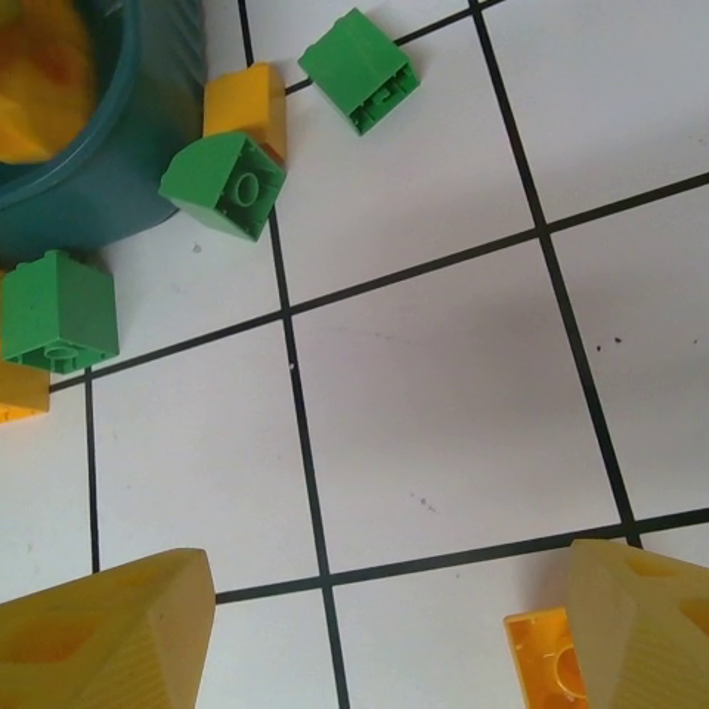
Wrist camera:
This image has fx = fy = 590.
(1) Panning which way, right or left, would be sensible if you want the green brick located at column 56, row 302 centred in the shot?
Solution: left
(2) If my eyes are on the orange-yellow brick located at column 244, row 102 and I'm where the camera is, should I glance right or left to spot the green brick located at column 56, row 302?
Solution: left
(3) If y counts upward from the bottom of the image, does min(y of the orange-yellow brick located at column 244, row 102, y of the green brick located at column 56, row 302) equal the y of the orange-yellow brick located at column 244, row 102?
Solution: no
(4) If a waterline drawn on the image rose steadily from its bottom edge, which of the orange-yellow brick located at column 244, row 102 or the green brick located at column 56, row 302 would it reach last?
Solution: the orange-yellow brick
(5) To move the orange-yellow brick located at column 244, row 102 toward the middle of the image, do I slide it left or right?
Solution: right
